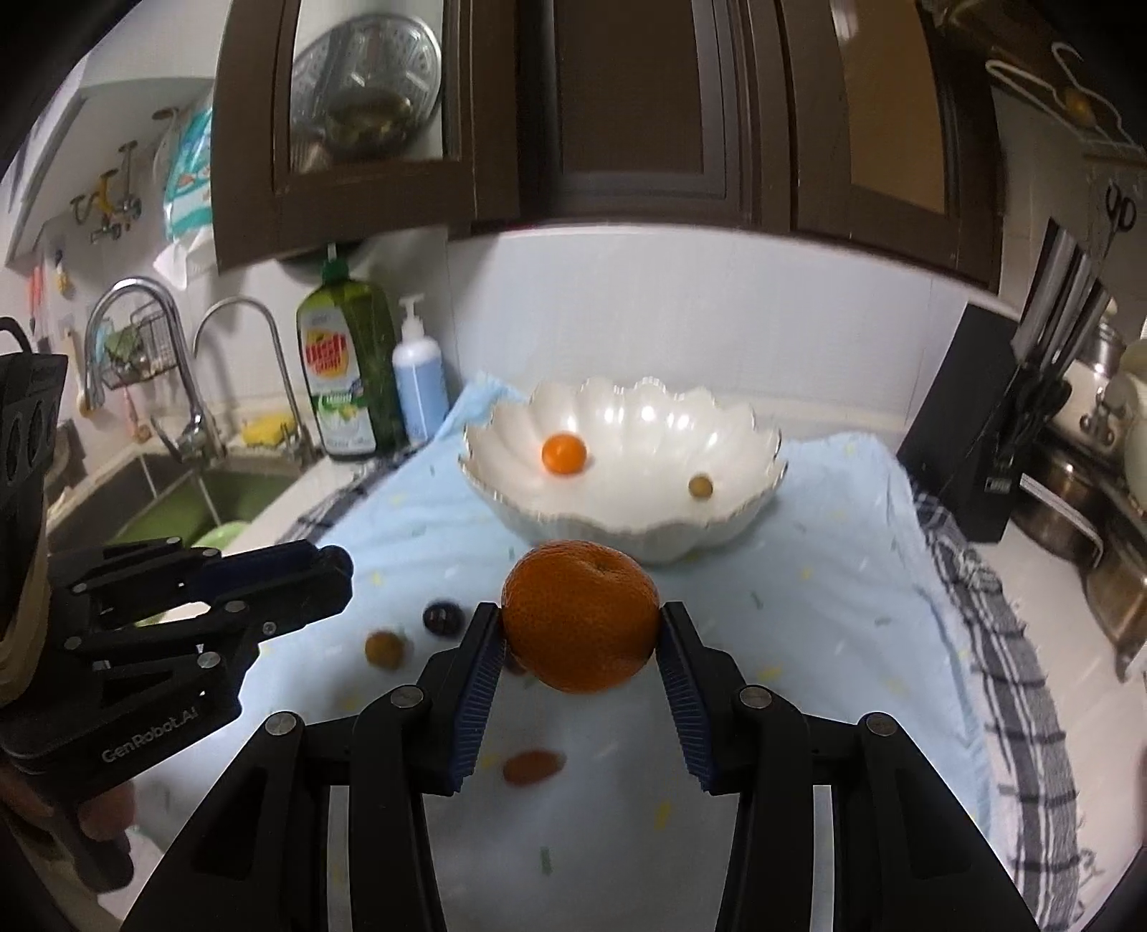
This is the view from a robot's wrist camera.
After turning this image a quarter turn clockwise, is the green dish soap bottle at pixel (x=348, y=341) above or below the tangerine at pixel (x=563, y=451)? above
If the big orange at pixel (x=579, y=606) and the tangerine at pixel (x=563, y=451) were lined up directly in front of the lens without changing how far each is from it, which would be at least partly hidden, the tangerine at pixel (x=563, y=451) or the big orange at pixel (x=579, y=606)? the tangerine
When painting this scene from back to front, would the green dish soap bottle at pixel (x=348, y=341) be painted before the big orange at pixel (x=579, y=606)? yes
Counting sideways only, which of the big orange at pixel (x=579, y=606) or the green dish soap bottle at pixel (x=348, y=341) sits farther from the right side of the frame? the green dish soap bottle
If the photo were flipped upside down, which of the big orange at pixel (x=579, y=606) or the tangerine at pixel (x=563, y=451) would end up nearer the bottom edge? the tangerine
